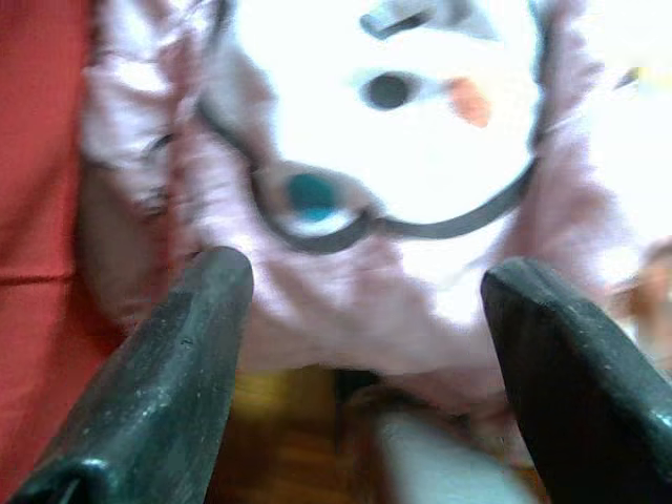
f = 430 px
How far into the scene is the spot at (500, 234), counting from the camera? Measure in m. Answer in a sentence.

The range from the camera to the spot at (500, 234) is 0.198 m.

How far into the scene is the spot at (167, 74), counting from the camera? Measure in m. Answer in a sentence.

The range from the camera to the spot at (167, 74) is 0.215 m.

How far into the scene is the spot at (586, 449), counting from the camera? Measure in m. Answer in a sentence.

The range from the camera to the spot at (586, 449) is 0.063 m.

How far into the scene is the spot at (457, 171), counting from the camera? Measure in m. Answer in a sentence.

The range from the camera to the spot at (457, 171) is 0.194 m.

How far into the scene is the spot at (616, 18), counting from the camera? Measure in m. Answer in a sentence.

The range from the camera to the spot at (616, 18) is 0.194 m.

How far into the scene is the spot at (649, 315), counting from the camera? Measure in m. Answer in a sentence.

The range from the camera to the spot at (649, 315) is 0.184 m.

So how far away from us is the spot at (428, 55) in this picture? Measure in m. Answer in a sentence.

From the look of it, the spot at (428, 55) is 0.186 m from the camera.

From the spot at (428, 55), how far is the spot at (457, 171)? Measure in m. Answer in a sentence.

Taking depth into account, the spot at (428, 55) and the spot at (457, 171) are 0.053 m apart.

